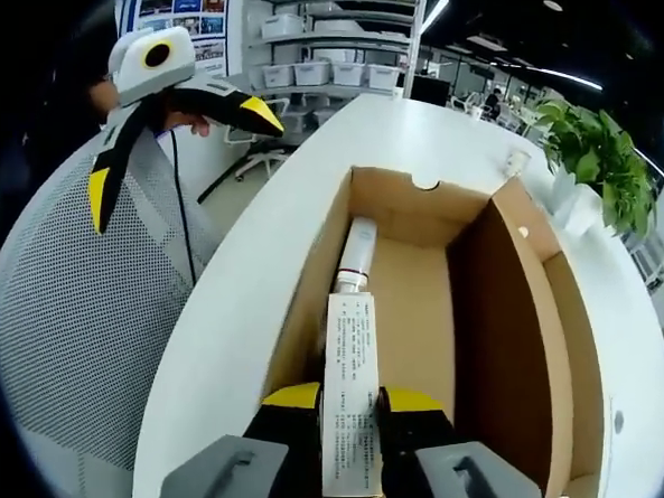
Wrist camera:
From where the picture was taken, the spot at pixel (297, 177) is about 38.8 cm away.
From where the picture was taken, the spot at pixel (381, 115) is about 75.3 cm away.
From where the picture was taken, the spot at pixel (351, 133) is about 56.6 cm away.
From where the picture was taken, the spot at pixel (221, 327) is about 19.9 cm away.
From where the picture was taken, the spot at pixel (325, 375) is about 10.3 cm away.
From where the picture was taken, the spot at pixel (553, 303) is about 18.5 cm away.
